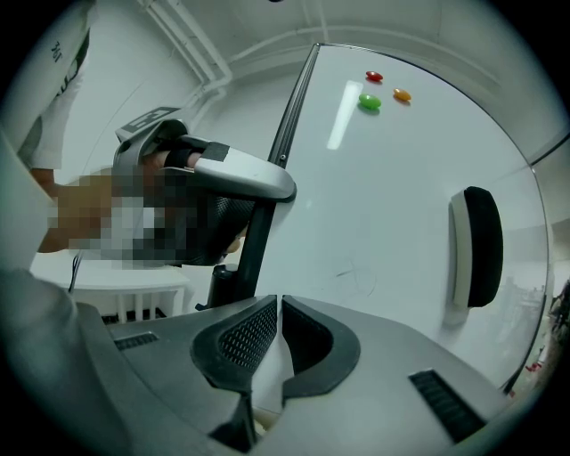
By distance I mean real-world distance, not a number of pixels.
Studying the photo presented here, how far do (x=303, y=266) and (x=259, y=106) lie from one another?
186.1 centimetres

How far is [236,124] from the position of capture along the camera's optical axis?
126.1 cm

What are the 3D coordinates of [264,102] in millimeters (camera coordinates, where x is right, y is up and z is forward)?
(-236, 1473, 1242)

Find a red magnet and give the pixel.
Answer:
(375, 77)

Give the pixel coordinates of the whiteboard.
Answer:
[382, 196]

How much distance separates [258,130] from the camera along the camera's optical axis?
1.137 metres

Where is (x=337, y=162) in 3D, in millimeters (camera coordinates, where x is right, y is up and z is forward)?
(51, 63, 117)

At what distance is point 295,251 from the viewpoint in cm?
11.7

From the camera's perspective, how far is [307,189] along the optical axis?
12.2cm

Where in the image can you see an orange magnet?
(402, 94)

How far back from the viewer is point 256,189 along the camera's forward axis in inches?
3.84

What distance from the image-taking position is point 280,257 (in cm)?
11.9

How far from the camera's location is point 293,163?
129 mm

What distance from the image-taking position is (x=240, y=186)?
0.310 ft

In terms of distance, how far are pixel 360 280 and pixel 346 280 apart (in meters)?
0.012

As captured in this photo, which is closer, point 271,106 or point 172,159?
point 172,159

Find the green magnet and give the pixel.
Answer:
(369, 102)

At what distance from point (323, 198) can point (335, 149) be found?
0.180ft

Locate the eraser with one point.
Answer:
(476, 247)

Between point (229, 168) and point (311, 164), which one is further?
point (311, 164)

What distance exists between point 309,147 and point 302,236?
9.3cm

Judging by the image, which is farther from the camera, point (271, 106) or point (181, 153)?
point (271, 106)
